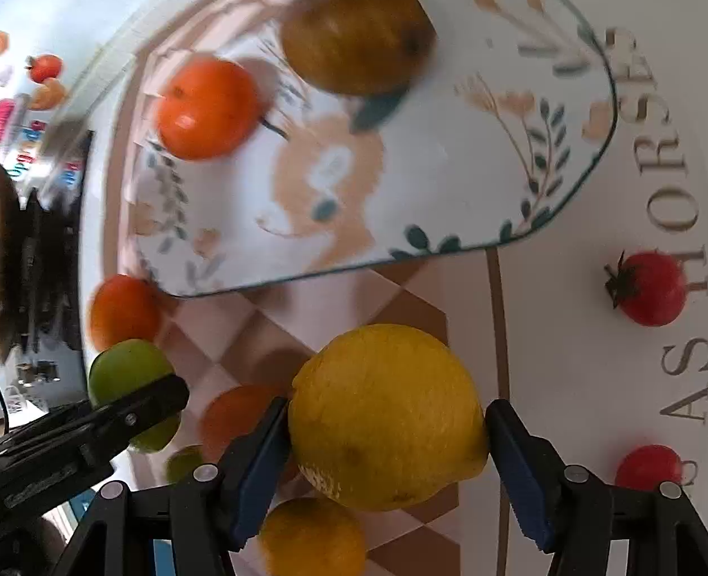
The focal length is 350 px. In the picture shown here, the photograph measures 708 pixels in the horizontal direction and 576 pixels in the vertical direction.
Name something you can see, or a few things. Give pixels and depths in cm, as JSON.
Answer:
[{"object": "brownish pear-like fruit", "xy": [358, 29], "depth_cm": 10.1}, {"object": "decorated tray", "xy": [448, 195], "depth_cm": 13.1}, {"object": "tangerine", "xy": [205, 108], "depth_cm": 14.7}, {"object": "small lemon", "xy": [312, 545], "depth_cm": 12.4}, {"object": "large lemon", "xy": [386, 415], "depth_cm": 8.3}]

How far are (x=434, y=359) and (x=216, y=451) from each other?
4.33 inches

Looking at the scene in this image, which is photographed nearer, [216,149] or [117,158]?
[216,149]

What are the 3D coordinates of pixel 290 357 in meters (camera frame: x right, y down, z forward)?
(-0.033, 0.035, 0.176)

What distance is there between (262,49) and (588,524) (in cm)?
25.1

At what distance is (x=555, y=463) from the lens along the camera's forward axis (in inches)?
2.59

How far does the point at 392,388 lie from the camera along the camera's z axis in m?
0.086

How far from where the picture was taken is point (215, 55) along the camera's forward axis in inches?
8.66

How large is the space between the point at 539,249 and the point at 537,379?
54 mm

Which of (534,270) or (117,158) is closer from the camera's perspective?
(534,270)

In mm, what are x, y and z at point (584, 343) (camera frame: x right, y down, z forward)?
(93, 21, 117)

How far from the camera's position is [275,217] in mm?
172

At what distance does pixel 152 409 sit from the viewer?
5.22 inches

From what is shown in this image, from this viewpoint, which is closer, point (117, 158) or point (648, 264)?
point (648, 264)

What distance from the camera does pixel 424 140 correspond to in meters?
0.139

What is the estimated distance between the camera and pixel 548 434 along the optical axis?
12.1 centimetres

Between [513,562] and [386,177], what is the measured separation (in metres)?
0.200

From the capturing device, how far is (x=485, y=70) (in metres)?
0.127
